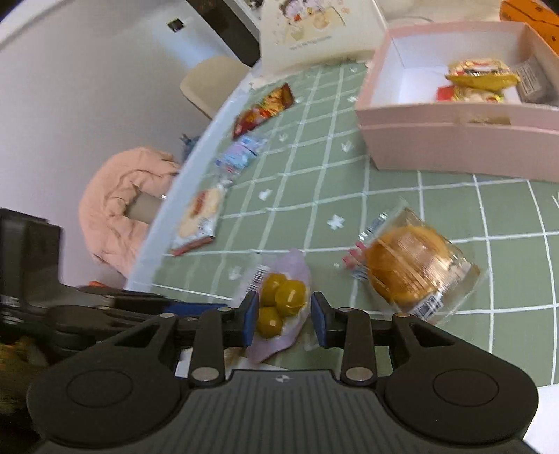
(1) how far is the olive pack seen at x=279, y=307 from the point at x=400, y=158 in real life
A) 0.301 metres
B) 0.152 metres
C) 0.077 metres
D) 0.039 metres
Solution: B)
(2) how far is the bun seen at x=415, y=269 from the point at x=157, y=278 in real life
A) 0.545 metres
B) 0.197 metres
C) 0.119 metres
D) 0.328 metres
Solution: D)
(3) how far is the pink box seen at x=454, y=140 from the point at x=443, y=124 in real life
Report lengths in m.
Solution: 0.016 metres
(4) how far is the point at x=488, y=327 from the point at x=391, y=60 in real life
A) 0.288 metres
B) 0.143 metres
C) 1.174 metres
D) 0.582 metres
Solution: A)
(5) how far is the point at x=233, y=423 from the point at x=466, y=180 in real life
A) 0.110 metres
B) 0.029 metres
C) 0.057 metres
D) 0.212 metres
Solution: D)
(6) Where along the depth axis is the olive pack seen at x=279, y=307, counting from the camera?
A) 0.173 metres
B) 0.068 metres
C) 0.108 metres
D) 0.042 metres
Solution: A)
